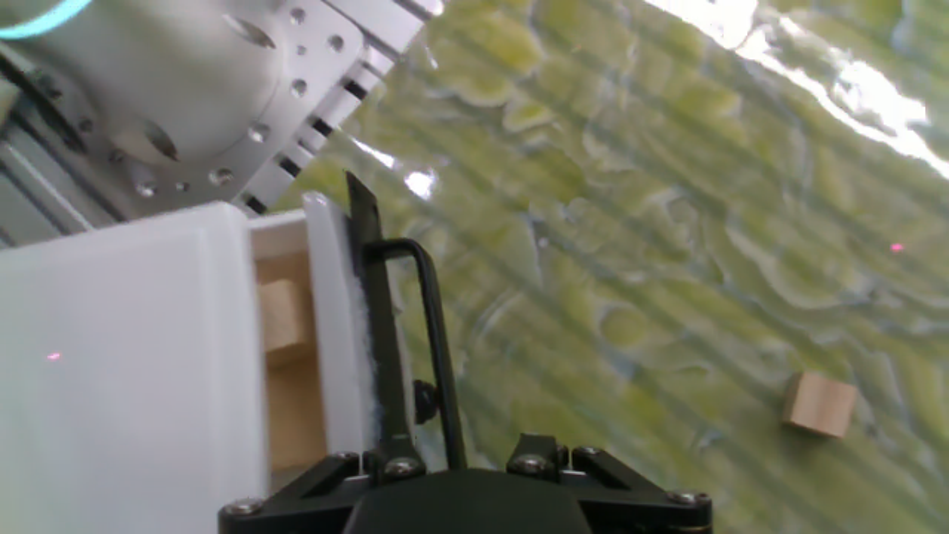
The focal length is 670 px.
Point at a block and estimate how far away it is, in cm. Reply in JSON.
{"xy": [822, 398], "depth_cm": 38.3}
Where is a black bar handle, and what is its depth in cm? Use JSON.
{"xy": [390, 249], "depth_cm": 31.3}
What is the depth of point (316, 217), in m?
0.295
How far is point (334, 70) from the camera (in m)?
0.526
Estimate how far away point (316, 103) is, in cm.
52.3
